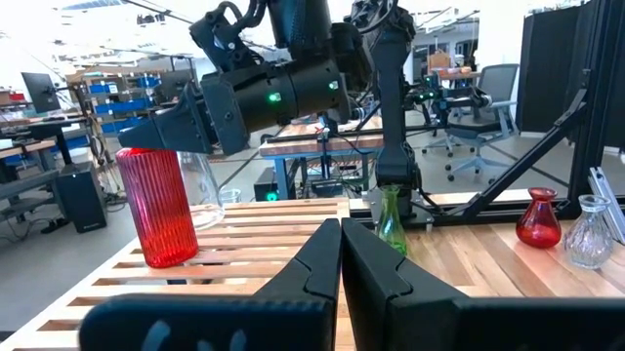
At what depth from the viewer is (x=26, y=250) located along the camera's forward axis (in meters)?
2.674

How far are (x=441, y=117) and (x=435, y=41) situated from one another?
3.370 metres

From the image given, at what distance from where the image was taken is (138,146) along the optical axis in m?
0.276

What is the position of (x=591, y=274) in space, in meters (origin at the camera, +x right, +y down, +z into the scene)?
(0.431, 0.150, 0.487)

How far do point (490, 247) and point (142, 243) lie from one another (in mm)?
573

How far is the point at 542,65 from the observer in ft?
11.322

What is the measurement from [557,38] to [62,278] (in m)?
5.116

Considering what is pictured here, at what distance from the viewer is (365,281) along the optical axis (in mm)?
73

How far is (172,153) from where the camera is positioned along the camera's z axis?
0.304 metres

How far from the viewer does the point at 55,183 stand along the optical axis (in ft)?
9.446

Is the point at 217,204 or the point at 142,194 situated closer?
the point at 142,194

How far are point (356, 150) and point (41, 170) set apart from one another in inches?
134.27

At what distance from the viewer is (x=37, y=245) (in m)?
2.761

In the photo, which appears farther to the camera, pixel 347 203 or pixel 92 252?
pixel 92 252

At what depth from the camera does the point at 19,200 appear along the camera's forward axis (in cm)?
324.3

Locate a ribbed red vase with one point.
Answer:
[155,207]

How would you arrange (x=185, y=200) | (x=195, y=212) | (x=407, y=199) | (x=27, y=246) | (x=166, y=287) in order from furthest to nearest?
(x=27, y=246)
(x=407, y=199)
(x=195, y=212)
(x=185, y=200)
(x=166, y=287)

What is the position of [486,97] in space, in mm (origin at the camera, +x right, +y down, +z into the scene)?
(846, -399, 1541)
